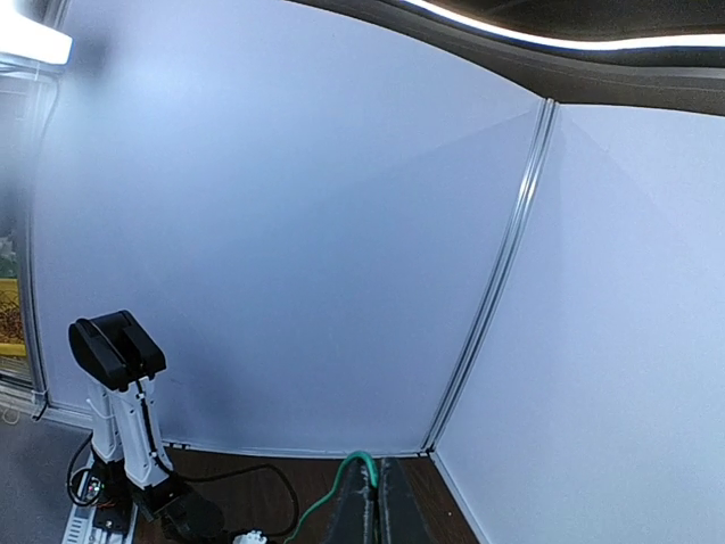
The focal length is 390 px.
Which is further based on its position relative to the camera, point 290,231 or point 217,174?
point 290,231

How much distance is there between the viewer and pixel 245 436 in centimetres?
84.9

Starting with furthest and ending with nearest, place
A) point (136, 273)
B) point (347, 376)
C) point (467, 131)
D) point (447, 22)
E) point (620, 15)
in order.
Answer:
point (447, 22) > point (620, 15) > point (347, 376) > point (467, 131) > point (136, 273)

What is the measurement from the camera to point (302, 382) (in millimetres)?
833

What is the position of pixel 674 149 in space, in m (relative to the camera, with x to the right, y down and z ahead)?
(0.503, -0.197, 0.459)

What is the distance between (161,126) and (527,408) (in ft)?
2.890

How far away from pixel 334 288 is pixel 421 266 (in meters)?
0.189

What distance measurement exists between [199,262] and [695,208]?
85.0cm

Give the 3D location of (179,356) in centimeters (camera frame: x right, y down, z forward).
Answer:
(-38.5, 17.8, 73.7)

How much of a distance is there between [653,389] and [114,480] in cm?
89.6

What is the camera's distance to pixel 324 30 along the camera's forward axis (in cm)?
59.0

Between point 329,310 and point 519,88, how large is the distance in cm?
62.3

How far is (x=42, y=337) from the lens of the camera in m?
0.638

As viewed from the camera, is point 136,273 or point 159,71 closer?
point 159,71

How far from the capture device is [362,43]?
614 mm

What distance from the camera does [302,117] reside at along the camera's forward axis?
2.101 ft

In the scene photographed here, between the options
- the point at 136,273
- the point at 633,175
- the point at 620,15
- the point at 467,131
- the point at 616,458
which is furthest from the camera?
the point at 620,15

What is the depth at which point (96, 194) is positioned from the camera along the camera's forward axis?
1.923 ft

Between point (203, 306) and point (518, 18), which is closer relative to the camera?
point (203, 306)

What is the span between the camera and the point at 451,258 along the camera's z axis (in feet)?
2.684

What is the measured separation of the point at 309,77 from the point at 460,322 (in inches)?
24.56

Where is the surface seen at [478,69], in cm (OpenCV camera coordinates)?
(23.2, -40.6, 68.1)

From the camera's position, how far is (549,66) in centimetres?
278.5
